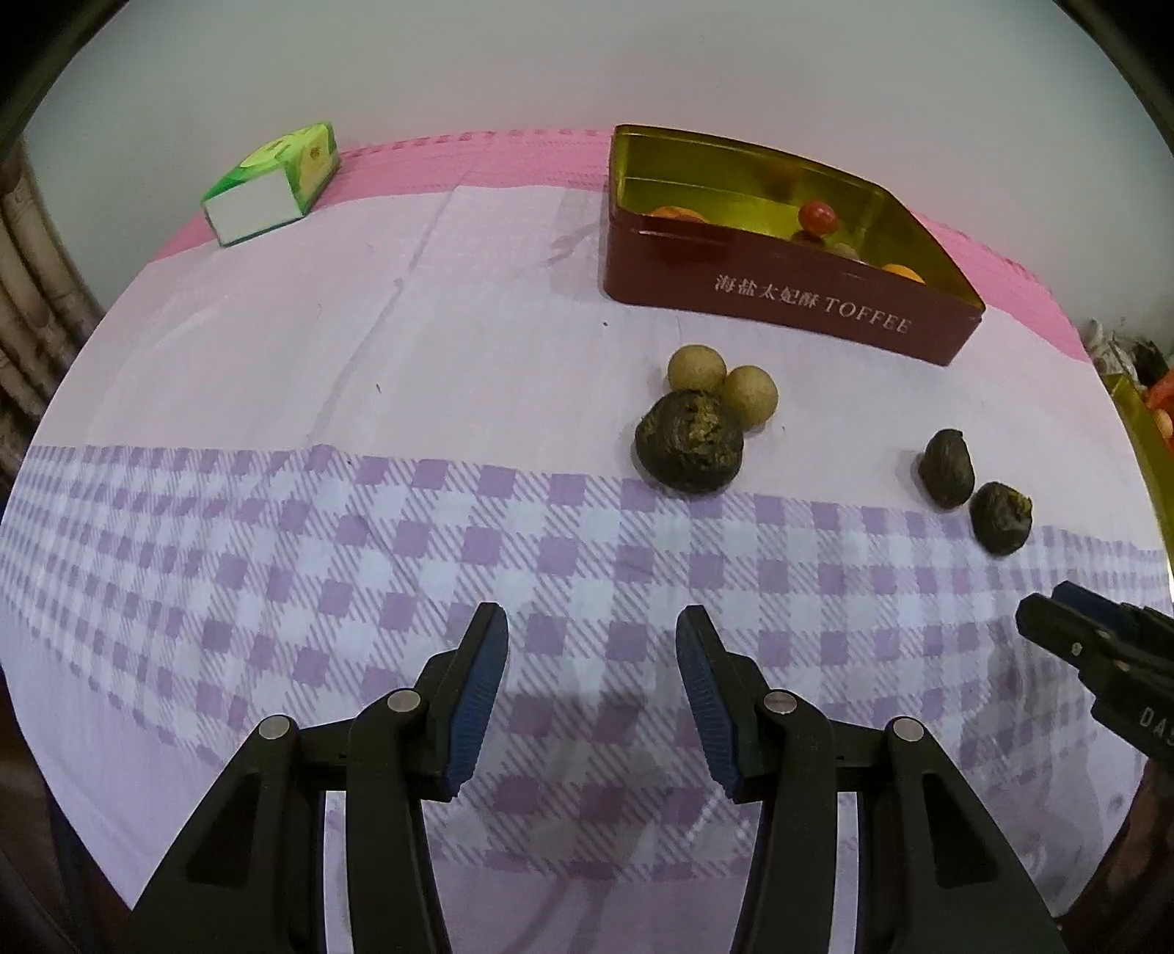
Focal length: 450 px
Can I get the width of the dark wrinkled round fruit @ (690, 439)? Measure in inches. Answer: 1.5
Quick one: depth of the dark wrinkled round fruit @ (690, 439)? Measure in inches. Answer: 5.8
